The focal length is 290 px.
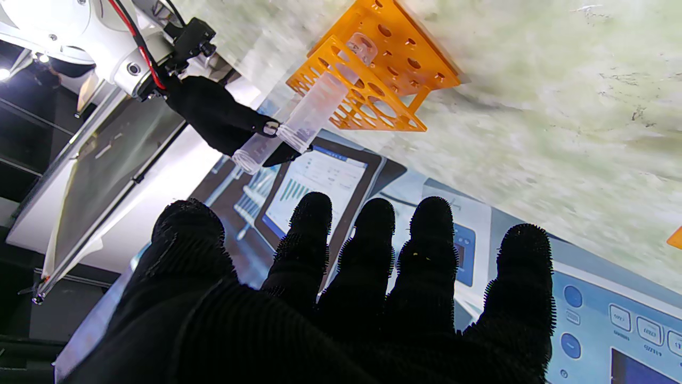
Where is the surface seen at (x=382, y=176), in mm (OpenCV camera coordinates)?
(112, -37, 728)

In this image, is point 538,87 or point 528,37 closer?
point 528,37

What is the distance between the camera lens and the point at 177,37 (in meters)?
0.308

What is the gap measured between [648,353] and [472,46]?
49.3cm

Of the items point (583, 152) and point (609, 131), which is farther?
point (583, 152)

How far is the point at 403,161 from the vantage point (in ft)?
1.874

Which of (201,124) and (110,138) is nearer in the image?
(201,124)

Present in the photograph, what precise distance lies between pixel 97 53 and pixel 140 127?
5.990 feet

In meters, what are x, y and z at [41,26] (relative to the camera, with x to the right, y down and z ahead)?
(-0.267, -0.148, 0.255)

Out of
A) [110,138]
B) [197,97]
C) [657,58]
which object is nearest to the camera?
[657,58]

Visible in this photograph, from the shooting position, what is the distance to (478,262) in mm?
535

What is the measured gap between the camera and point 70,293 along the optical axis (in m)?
3.033

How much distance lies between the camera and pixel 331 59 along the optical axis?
22.8 centimetres

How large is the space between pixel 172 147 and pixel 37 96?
11.119 ft

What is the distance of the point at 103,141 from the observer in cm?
214.8

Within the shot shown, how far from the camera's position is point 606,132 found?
188mm

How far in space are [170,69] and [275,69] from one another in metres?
0.298

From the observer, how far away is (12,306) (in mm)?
2643

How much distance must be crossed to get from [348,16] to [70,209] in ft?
6.857

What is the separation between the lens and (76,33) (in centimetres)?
26.8

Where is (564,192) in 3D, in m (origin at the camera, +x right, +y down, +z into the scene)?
(0.222, 0.001, 0.283)

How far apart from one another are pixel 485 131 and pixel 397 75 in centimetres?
10.1

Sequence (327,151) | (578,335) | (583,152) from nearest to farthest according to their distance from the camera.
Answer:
(583,152)
(578,335)
(327,151)
